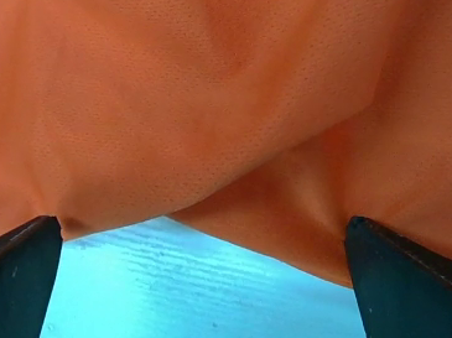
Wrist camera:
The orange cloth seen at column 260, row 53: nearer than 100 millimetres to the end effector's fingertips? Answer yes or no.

yes

